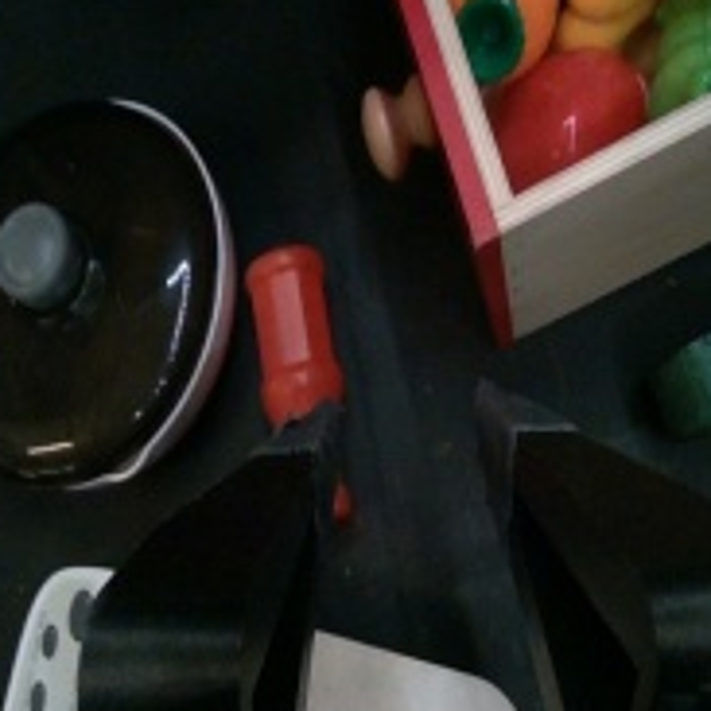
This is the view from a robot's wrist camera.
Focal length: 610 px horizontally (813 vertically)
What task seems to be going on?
The gripper seems to be reaching down to pick up the red bottle-like object.
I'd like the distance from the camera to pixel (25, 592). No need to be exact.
10 inches.
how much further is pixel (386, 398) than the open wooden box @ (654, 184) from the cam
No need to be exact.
3 inches.
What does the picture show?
A black gripper hovers over a dark surface with a lidded pan, a red bottle-like object, a wooden box of colourful toy food and some pale flat items.
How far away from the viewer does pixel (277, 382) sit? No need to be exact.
9 inches.
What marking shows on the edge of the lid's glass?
Bright, glossy light reflections show on the dark glass.
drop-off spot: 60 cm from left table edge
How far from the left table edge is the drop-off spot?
60 cm
